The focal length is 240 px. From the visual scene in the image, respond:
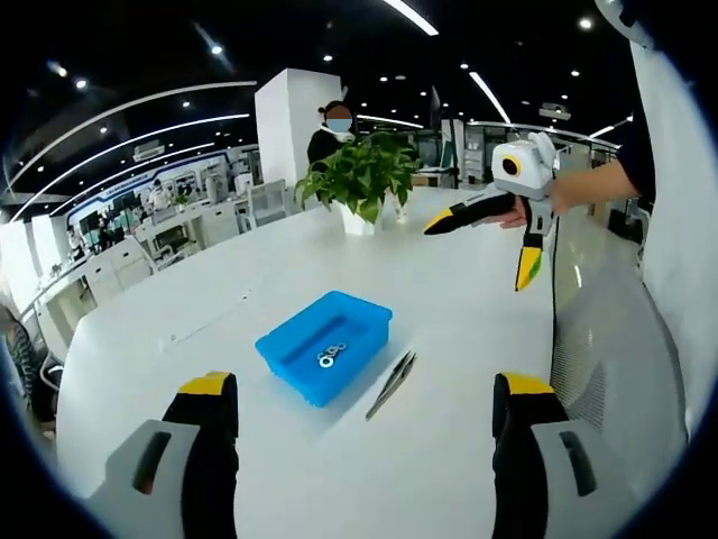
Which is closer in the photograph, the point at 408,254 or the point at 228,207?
the point at 408,254

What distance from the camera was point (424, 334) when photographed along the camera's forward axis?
354 millimetres

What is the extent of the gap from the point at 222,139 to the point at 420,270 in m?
6.197

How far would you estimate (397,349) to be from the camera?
33.1cm

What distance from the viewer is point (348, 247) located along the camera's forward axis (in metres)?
0.715

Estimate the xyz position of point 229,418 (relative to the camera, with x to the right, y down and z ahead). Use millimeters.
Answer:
(-52, 57, 68)

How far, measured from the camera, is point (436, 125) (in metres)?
1.603

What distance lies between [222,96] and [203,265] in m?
4.241

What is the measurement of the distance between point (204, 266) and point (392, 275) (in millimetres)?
655

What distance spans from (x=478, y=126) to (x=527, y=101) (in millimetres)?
1490

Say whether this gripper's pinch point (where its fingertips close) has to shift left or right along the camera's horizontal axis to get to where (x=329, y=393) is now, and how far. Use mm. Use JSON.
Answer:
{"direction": "left", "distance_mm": 44}

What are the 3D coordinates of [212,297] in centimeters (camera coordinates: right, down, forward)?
(-38.0, 6.7, 50.8)

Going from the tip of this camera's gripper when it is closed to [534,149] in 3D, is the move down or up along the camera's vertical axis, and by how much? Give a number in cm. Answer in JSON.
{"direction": "up", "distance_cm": 20.0}

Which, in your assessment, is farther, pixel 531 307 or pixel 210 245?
pixel 210 245

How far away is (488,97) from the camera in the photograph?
3.396 m

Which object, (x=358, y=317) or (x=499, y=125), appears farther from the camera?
(x=499, y=125)

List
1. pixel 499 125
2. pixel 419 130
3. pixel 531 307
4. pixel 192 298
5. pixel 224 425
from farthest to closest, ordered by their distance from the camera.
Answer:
pixel 419 130
pixel 499 125
pixel 192 298
pixel 531 307
pixel 224 425

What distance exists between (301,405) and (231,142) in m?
6.459

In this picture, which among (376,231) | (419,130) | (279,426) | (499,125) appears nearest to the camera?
(279,426)

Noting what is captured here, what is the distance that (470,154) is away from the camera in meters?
4.835

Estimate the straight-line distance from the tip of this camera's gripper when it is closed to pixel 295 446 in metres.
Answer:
0.179

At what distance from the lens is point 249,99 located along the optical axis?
128.77 inches

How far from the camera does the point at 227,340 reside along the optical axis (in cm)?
36.5

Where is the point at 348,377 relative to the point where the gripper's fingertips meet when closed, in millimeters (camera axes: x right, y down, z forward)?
(-23, 78, 164)

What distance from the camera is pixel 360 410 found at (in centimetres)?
24.5

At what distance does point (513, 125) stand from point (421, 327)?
5.936 meters

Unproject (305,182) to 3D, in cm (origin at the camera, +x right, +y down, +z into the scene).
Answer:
(-18.8, -28.5, 71.9)
